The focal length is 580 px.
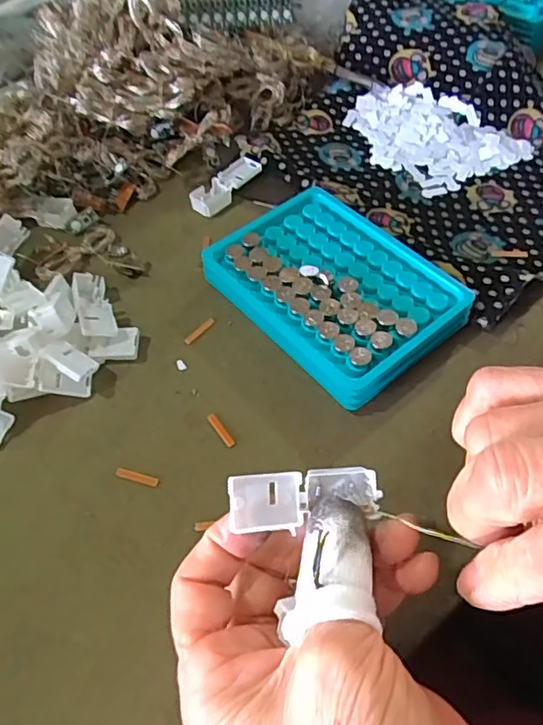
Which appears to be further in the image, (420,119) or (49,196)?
(420,119)

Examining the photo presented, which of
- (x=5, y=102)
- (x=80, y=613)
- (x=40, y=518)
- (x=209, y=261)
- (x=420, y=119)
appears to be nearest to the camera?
(x=80, y=613)

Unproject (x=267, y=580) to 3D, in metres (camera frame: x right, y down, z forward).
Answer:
(-0.002, 0.082, 0.219)

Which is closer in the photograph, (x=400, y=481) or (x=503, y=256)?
(x=400, y=481)

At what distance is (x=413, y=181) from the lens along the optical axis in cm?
40.6

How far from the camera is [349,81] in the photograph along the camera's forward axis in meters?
0.46

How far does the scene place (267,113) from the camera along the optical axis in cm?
45.3

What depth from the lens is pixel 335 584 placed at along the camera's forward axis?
0.586ft

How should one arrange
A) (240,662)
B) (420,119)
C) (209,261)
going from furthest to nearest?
1. (420,119)
2. (209,261)
3. (240,662)

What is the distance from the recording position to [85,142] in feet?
1.36

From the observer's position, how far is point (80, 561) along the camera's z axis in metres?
0.27

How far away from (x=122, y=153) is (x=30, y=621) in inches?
12.19

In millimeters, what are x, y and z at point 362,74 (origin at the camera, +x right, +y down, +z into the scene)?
(71, -225, 453)

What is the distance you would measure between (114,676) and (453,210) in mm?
335

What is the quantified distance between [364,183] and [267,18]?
170 millimetres

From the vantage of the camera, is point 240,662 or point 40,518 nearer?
point 240,662

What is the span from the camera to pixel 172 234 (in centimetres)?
39.5

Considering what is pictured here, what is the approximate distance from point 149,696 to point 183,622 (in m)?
0.07

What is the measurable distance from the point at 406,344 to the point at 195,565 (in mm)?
160

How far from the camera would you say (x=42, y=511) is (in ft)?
0.92

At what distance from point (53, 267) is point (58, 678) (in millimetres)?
236

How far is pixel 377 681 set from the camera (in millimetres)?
156

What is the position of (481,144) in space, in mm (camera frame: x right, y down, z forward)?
(155, -161, 426)
